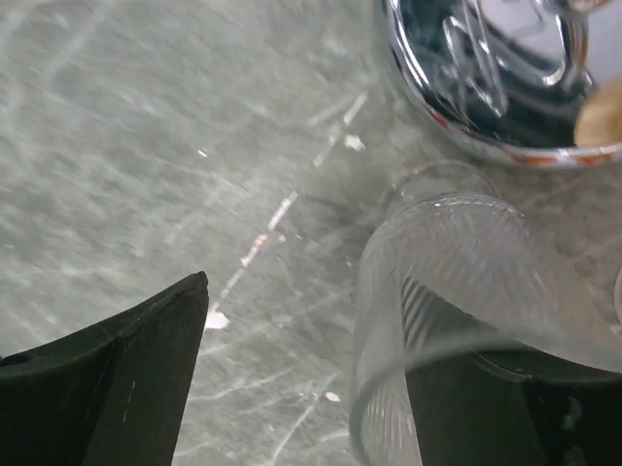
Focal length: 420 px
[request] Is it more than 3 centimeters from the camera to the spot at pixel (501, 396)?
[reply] yes
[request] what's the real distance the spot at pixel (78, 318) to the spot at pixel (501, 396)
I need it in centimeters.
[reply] Best guess: 26.5 centimeters.
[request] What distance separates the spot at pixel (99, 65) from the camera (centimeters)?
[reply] That's 21.3 centimeters.
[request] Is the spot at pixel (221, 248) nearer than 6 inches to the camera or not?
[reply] no
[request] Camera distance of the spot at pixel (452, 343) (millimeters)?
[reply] Looks like 87 millimeters.
